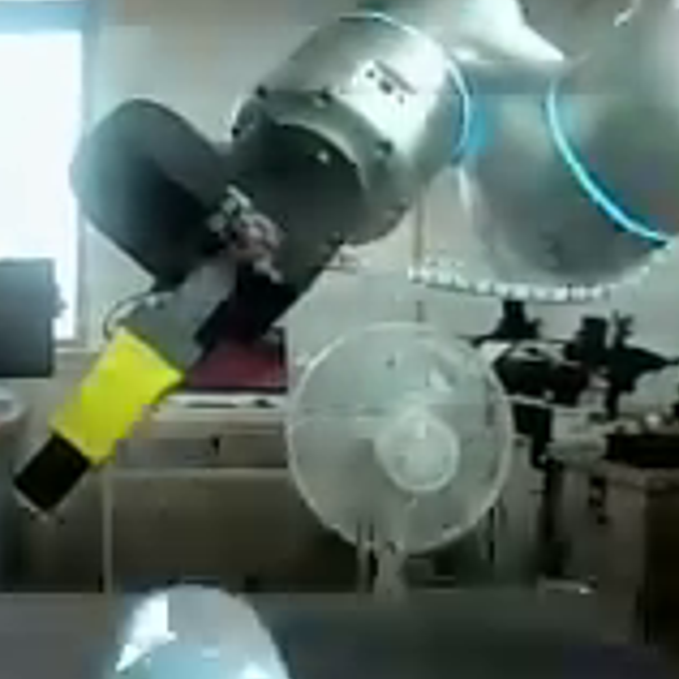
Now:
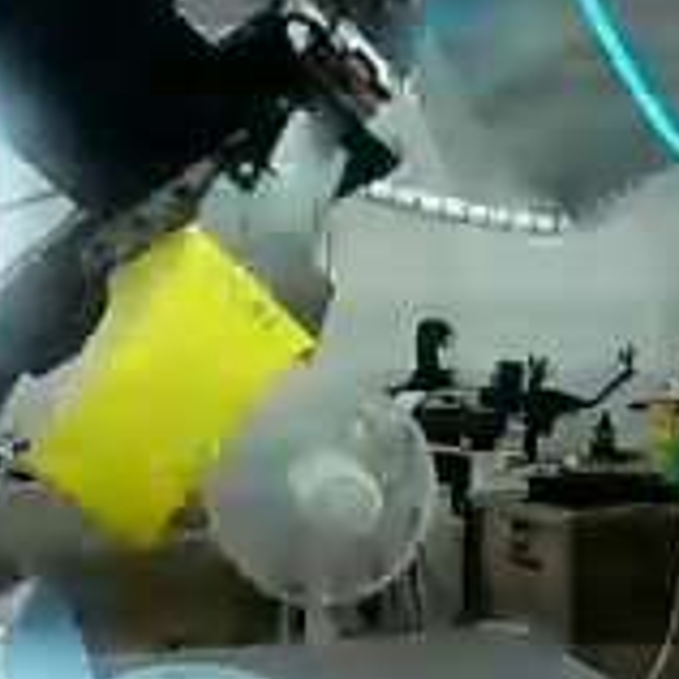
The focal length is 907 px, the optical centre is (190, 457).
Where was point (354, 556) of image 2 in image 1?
[429, 508]
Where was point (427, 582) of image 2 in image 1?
[503, 532]
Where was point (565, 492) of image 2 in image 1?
[642, 451]
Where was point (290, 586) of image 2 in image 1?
[365, 532]
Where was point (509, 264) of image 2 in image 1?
hidden
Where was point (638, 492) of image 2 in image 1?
out of view
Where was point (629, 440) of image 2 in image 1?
out of view
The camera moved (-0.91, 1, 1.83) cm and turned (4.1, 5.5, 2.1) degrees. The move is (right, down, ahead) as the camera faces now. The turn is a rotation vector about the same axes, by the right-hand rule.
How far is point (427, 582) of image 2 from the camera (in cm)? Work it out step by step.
Same point in image 1: (503, 532)
Lens distortion: too large to triangulate
Depth ≈ 204.3 cm
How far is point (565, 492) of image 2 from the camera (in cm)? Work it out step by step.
Same point in image 1: (642, 451)
Lens distortion: too large to triangulate
Depth ≈ 160.8 cm
